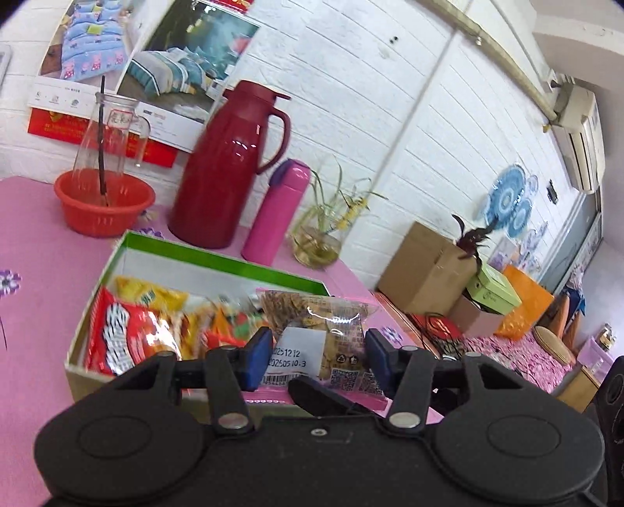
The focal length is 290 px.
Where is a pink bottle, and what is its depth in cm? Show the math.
Location: (279, 213)
Edge pixels: (261, 205), (291, 219)
Apparent span = √((291 - 261)² + (219 - 205)²) = 33 px
True span ≈ 6.0 cm
Depth = focal length · true span / apparent span = 290 · 6.0 / 33 = 52.7 cm
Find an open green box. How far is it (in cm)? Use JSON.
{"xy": [218, 257], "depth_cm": 34.9}
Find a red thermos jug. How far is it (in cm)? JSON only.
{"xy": [229, 167], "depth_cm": 45.5}
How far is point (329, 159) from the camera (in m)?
0.647
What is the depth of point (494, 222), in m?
0.796
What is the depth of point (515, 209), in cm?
110.4
